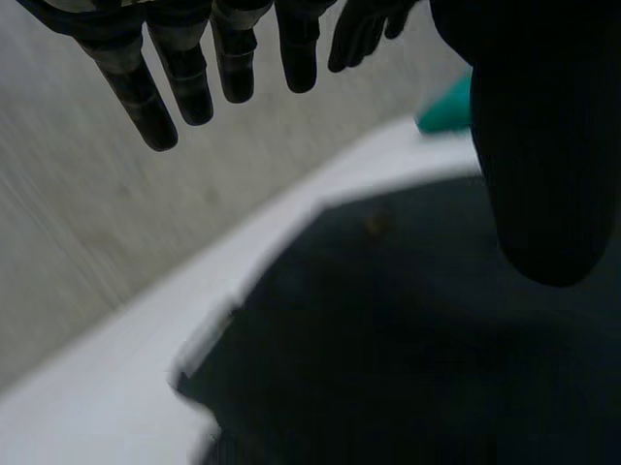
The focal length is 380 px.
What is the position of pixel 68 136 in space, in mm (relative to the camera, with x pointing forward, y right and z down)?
(515, -332, -136)

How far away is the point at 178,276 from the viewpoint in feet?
1.920

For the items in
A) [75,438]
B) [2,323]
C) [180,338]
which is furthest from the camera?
[2,323]

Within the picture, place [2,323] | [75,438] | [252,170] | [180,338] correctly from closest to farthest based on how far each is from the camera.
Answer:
[75,438] → [180,338] → [2,323] → [252,170]

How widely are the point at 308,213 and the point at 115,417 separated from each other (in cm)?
33.7

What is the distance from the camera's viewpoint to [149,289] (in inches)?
23.05

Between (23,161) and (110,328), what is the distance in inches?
9.67

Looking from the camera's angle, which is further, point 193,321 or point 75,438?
point 193,321

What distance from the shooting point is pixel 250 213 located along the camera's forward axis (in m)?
0.685

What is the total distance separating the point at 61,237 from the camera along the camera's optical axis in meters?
0.514

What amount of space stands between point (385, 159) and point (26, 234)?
518 millimetres

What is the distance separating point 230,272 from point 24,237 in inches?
10.74

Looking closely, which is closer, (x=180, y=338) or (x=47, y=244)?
(x=180, y=338)

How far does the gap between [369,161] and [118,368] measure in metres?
0.474

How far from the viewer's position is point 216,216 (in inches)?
25.39

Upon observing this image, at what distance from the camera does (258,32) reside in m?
0.680

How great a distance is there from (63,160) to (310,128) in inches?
16.79

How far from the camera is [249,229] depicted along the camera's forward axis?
2.049 ft

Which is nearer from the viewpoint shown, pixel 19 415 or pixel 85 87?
pixel 19 415

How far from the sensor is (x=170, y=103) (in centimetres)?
59.0

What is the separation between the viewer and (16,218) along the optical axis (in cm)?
48.4

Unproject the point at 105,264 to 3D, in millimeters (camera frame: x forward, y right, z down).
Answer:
(546, -297, 42)

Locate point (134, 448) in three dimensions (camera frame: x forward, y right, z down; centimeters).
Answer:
(26.2, -12.3, 14.8)
